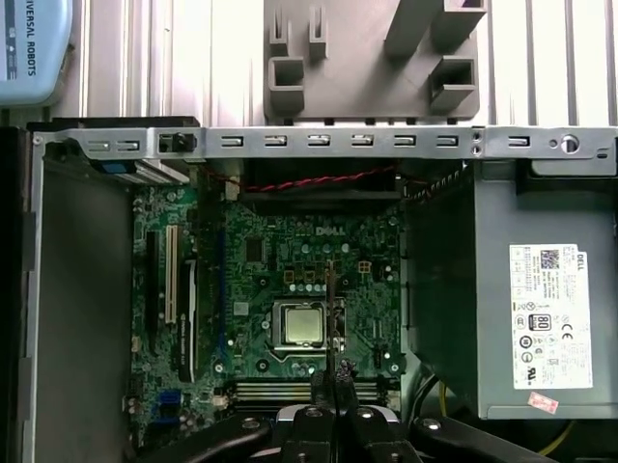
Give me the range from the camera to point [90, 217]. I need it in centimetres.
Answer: 27.9 cm
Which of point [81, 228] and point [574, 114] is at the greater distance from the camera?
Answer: point [574, 114]
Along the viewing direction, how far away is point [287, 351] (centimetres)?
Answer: 34.6 cm
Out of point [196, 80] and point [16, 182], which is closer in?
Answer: point [16, 182]
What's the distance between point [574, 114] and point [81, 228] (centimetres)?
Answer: 44.3 cm
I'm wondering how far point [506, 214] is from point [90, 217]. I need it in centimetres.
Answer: 27.7 cm
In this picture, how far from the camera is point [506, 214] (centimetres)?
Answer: 20.9 cm
